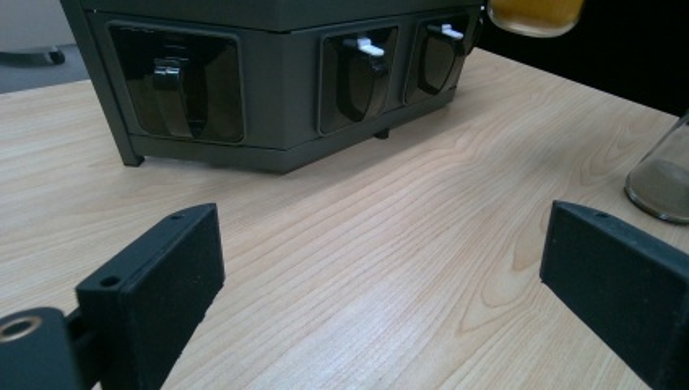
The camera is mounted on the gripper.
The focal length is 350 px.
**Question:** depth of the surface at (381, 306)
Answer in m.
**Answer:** It's roughly 0.248 meters from the lens.

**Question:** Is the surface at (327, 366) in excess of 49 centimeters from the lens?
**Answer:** no

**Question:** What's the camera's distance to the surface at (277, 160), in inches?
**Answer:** Roughly 13.2 inches.

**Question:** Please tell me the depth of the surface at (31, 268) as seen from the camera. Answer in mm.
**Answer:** It's 246 millimeters away.

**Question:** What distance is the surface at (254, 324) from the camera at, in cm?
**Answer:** Maybe 22.9 centimeters.

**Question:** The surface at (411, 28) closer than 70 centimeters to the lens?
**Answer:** yes

